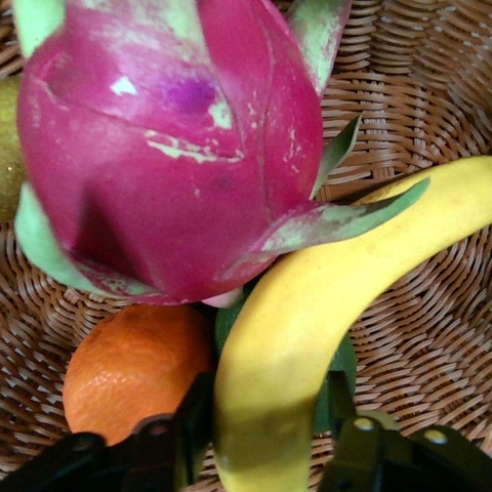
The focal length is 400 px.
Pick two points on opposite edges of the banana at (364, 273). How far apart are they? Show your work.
Physical size ≈ 14.8 cm
Opposite edges: (219, 473), (444, 164)
Size in the image = √((444 − 219)² + (473 − 164)²) = 382 px
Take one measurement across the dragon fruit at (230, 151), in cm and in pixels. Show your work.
Physical size ≈ 11.2 cm
Opposite edges: (23, 151), (347, 151)
Size in the image = 347 − 23 = 324 px
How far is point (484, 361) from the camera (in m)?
0.203
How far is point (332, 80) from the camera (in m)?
0.186
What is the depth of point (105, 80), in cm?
8.7
